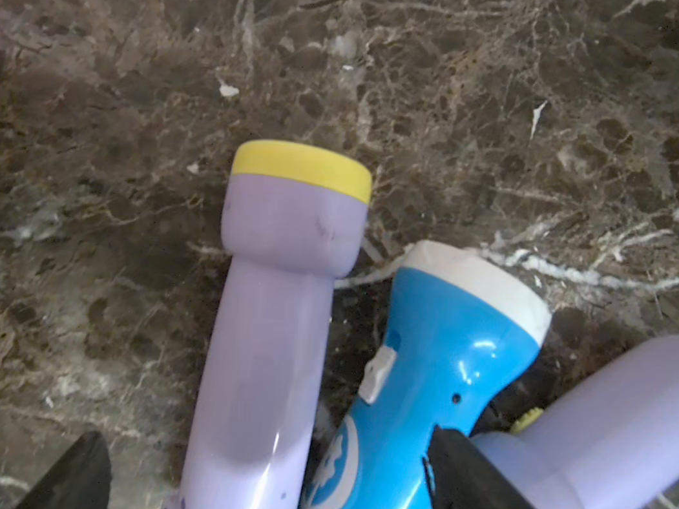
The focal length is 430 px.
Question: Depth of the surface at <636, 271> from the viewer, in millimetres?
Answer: I'd say 220 millimetres.

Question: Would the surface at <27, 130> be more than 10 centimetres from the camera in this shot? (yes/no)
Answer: Yes

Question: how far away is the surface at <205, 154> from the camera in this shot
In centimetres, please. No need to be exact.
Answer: 15 centimetres from the camera.

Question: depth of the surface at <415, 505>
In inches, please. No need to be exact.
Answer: 6 inches, roughly.

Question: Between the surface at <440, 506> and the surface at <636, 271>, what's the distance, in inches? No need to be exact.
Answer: About 7 inches, straight-line.

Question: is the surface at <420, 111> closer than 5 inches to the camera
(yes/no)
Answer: No

